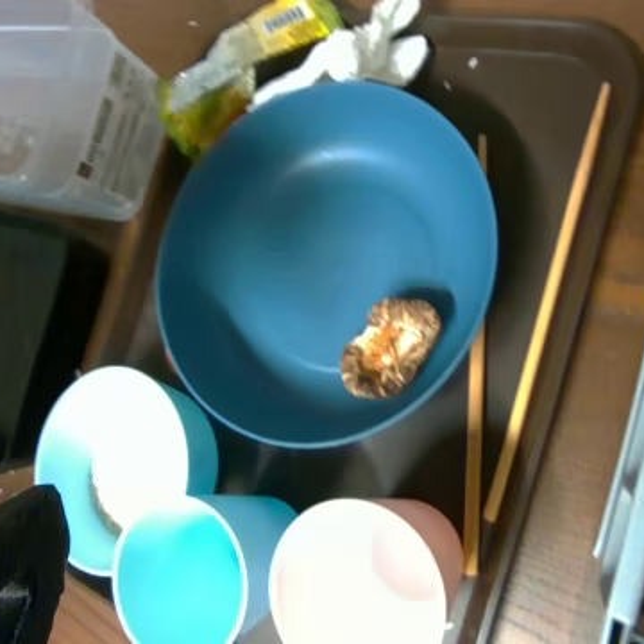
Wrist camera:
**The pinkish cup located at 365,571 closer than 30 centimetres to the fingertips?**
yes

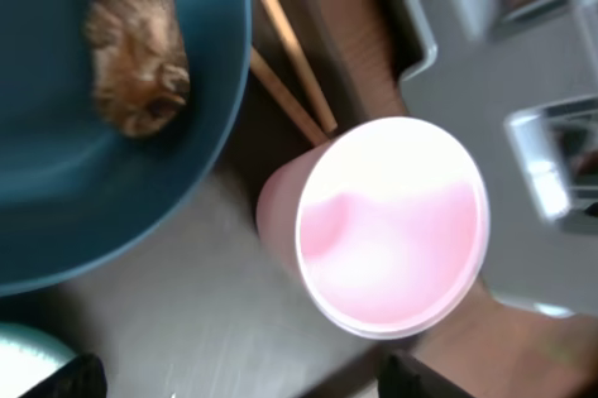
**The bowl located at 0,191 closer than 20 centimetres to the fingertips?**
yes

